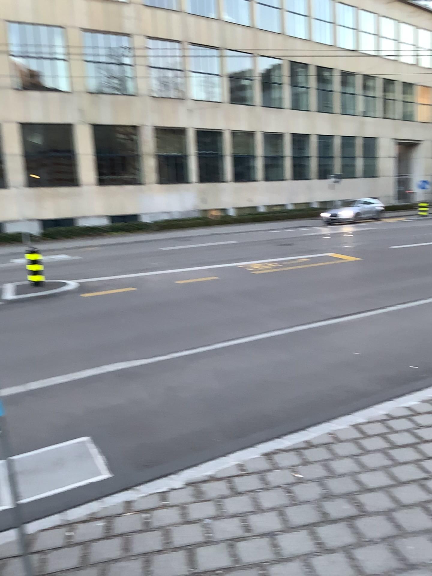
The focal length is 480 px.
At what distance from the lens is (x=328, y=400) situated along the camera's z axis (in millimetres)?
3846

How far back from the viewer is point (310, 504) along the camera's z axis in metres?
2.53

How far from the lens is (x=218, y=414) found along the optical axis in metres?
3.77

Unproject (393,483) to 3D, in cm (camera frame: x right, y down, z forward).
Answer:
(98, 111, 262)

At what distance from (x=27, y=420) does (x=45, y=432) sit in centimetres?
32

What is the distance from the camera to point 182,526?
2432 mm

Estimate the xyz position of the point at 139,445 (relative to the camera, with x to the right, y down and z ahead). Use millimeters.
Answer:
(-530, 1150, 3352)

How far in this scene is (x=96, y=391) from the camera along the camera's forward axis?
4477 millimetres

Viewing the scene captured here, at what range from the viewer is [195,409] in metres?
3.89

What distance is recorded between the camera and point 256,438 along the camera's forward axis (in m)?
3.30

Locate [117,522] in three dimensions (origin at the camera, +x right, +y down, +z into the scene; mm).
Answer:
(-517, 1269, 2521)

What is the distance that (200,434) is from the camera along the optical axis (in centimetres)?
344

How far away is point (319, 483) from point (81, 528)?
1.32 metres

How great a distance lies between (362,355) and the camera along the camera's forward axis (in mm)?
4828

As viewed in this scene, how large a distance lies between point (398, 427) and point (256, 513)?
4.30 feet
